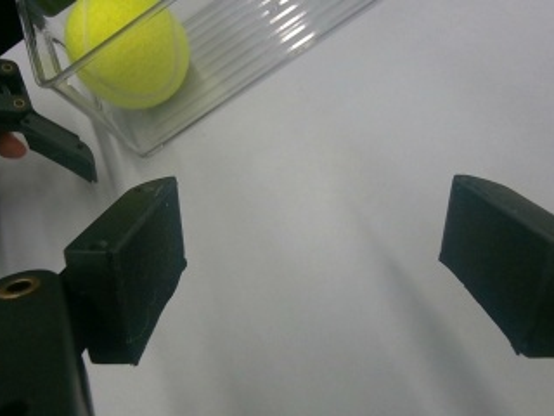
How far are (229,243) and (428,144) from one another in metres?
0.112

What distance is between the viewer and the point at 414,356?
5.83 inches

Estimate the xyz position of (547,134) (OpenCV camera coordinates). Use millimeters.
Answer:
(122, -33, 165)

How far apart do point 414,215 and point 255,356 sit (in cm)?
9.6

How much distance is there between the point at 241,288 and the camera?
185 millimetres

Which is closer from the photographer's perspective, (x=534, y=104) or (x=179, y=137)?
(x=534, y=104)

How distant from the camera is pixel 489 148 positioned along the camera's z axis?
172 millimetres

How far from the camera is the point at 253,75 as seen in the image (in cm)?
23.7

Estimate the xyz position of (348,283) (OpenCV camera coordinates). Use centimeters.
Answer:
(3.2, 3.4, 16.8)

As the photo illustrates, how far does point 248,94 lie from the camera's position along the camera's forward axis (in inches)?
9.22

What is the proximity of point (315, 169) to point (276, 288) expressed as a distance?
0.213 feet

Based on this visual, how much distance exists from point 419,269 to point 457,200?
2.90 inches

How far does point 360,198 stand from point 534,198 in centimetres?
7.3

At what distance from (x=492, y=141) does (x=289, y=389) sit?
14.4 cm

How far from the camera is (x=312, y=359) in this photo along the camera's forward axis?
161 mm

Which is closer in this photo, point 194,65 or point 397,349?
point 397,349

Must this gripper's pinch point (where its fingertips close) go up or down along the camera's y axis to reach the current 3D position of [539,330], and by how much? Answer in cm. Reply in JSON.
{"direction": "down", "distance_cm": 1.7}

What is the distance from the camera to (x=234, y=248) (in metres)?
0.195

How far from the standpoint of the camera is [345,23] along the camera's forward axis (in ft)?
0.759

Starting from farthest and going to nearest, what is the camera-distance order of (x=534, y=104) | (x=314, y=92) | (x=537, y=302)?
(x=314, y=92), (x=534, y=104), (x=537, y=302)

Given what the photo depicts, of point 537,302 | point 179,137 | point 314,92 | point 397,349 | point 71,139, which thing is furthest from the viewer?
point 179,137

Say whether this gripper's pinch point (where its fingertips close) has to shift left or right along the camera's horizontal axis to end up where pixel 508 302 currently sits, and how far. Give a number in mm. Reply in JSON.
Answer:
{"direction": "right", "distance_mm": 37}

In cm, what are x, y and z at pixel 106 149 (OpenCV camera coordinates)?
(-11.5, -3.9, 25.7)

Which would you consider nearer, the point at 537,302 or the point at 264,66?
the point at 537,302

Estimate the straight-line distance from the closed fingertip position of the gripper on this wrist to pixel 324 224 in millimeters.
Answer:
72

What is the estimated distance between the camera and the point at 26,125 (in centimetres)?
19.0

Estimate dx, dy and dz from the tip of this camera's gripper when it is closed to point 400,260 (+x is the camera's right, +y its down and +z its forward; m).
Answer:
(0.043, 0.017, 0.052)
